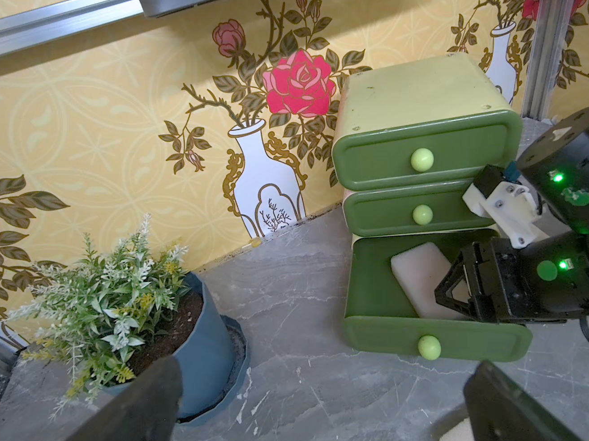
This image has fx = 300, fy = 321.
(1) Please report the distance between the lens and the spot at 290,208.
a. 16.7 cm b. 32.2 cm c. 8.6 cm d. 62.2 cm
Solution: d
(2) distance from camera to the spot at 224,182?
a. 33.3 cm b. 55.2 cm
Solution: b
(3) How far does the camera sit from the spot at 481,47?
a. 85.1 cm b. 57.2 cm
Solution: b
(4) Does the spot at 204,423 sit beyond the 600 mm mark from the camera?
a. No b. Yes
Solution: a
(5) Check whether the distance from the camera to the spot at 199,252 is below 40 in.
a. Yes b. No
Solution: a
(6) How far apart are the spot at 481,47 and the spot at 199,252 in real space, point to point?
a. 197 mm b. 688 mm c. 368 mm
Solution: b
